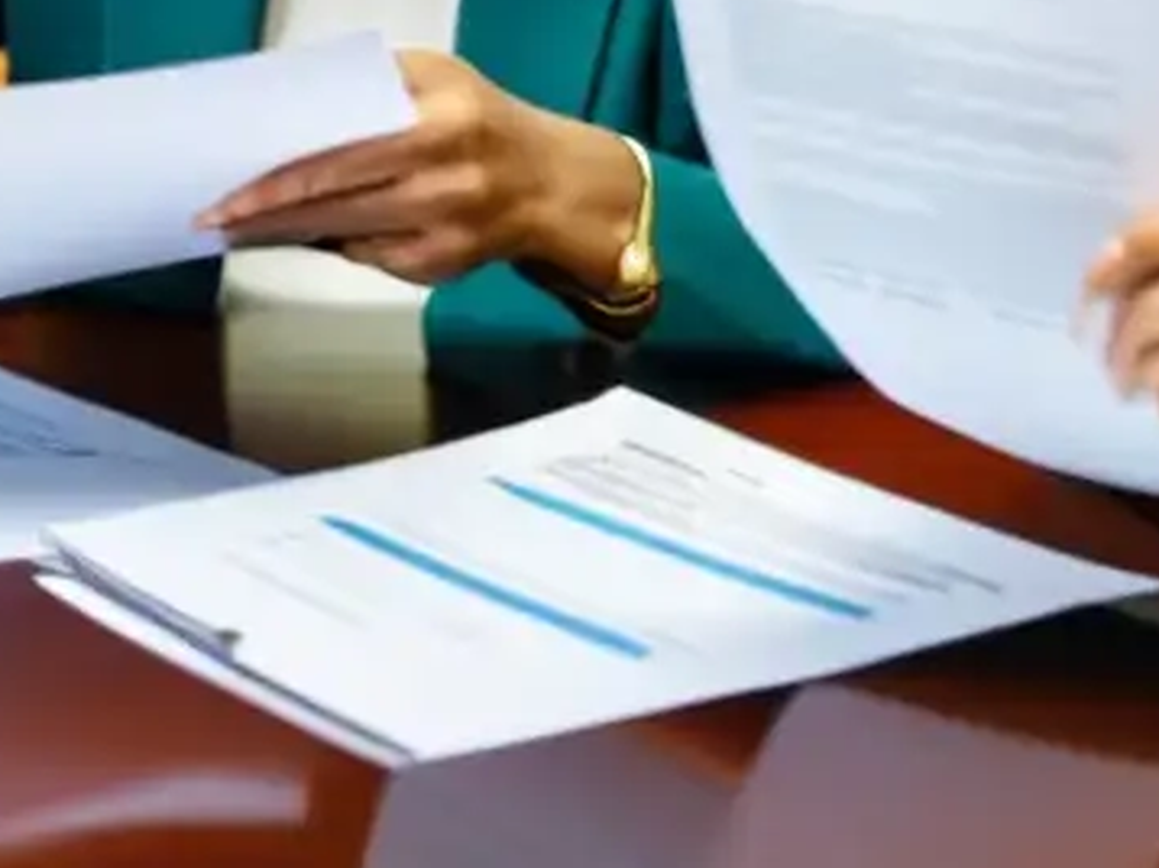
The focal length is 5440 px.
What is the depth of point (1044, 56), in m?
1.393
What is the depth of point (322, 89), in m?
1.570
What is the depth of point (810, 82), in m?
1.451
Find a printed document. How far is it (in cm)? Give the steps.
Location: (555, 578)
Edges: (66, 597), (1141, 578)
Size in pixels = √((1141 - 66)² + (597 - 578)²) = 1075 px
Actual size ≈ 30.0 cm
Depth = focal length · actual size / size in pixels = 5440 · 30.0 / 1075 = 151.8 cm
